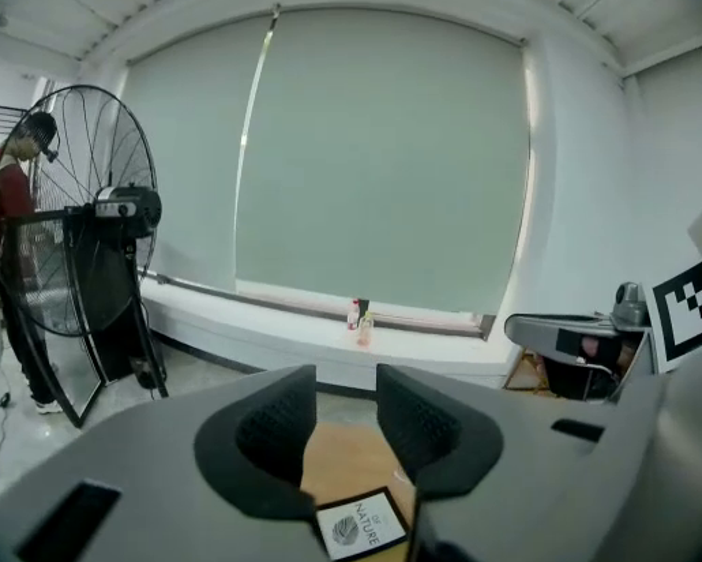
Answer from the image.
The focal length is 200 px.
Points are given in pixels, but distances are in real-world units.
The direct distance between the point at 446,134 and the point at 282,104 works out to 110 cm.
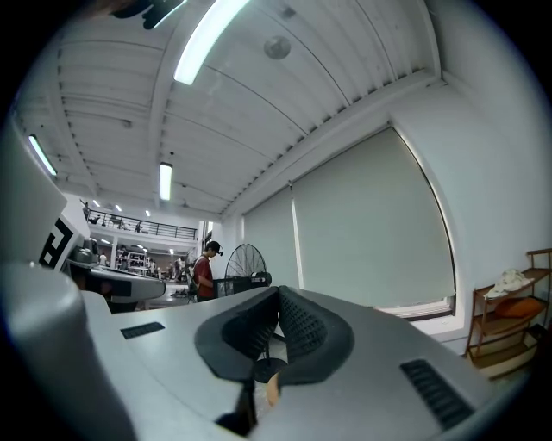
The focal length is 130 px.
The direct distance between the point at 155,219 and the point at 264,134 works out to 975 cm.
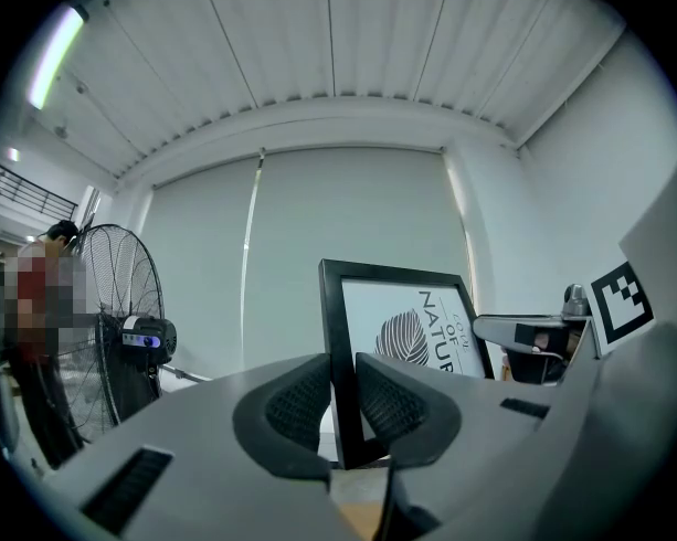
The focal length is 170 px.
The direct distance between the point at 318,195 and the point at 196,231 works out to 138 cm.
